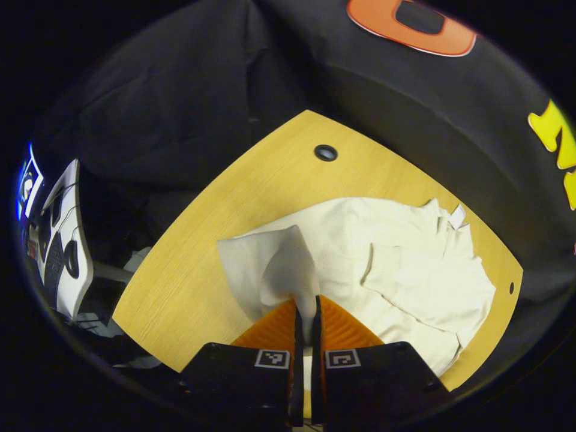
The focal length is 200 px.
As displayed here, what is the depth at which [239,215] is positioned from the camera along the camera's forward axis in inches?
12.93

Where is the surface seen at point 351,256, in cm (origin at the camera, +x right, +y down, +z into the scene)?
(10.3, 7.5, 29.4)

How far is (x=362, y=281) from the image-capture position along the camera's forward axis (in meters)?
0.275

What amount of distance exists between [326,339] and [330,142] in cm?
46.6

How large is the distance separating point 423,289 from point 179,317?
0.434 metres

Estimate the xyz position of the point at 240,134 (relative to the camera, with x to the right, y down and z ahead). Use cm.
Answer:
(-19.4, -36.2, 68.3)

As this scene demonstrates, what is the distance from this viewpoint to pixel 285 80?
1.397 feet

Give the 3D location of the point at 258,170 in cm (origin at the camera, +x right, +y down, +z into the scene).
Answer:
(-6.2, -10.5, 38.0)

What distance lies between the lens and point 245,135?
2.280ft

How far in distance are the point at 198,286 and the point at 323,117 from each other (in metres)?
0.563

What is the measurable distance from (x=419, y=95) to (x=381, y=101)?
0.303 ft

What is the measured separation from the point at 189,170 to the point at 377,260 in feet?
2.676

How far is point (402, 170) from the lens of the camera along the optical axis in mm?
412

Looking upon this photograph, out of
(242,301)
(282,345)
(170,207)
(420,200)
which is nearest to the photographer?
(282,345)

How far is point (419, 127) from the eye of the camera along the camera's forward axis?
30.9cm

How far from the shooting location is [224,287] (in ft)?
0.889

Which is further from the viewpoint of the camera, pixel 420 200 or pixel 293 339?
pixel 420 200

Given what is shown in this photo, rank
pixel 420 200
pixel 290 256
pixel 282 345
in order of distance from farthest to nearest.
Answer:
pixel 420 200
pixel 290 256
pixel 282 345

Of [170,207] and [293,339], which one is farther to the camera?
[170,207]

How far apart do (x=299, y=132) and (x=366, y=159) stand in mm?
185

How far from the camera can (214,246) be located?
0.983 ft

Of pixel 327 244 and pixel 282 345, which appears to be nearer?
pixel 282 345

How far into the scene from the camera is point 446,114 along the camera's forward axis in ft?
0.772
